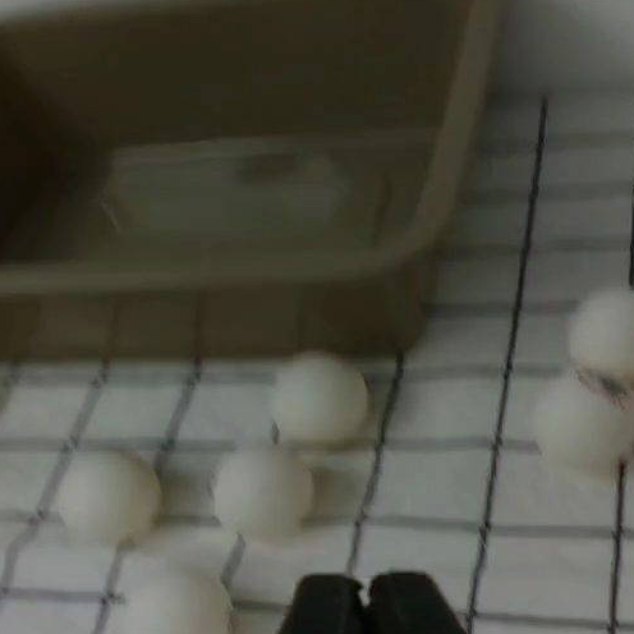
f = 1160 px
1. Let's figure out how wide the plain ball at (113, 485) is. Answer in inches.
1.7 in
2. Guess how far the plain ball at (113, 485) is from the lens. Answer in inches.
19.4 in
